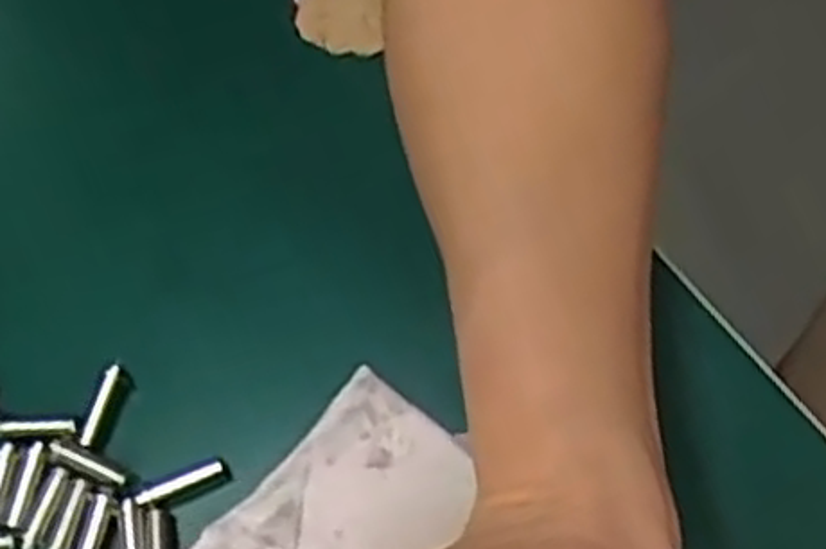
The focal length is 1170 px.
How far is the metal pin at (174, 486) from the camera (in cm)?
27.2
